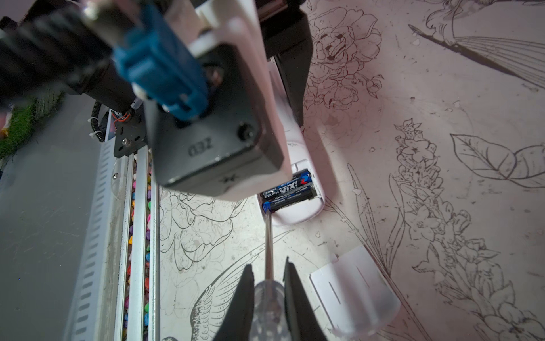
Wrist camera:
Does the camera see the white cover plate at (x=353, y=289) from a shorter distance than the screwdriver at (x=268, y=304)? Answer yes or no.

no

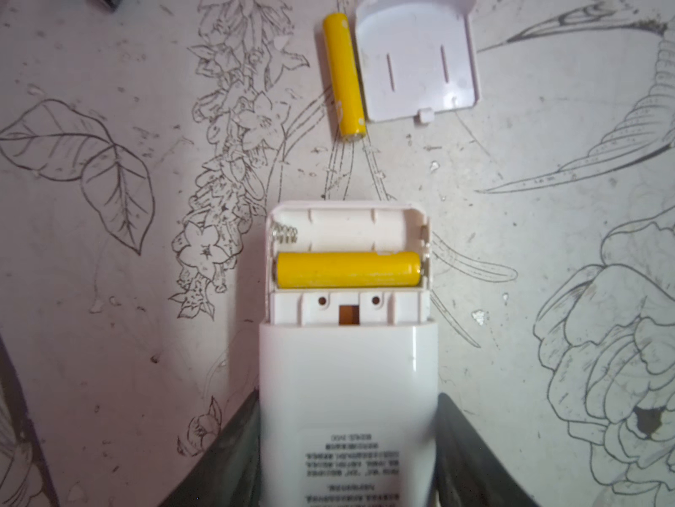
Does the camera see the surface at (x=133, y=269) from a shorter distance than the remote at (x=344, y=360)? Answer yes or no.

no

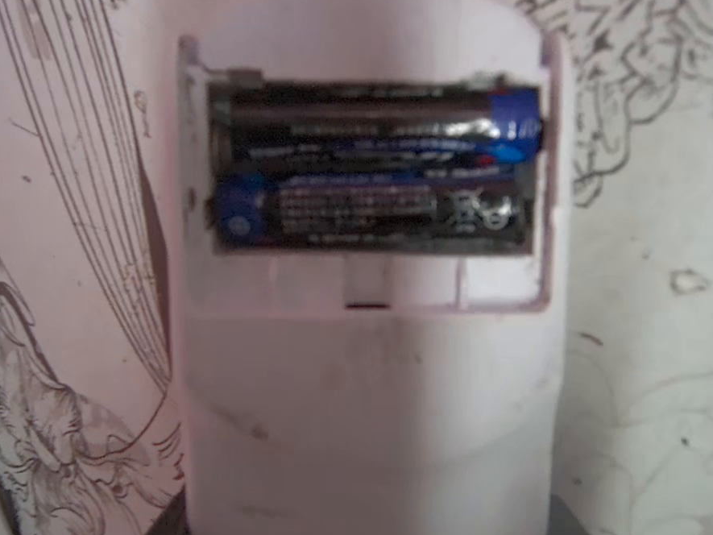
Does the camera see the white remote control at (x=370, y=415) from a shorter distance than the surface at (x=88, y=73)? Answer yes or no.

yes

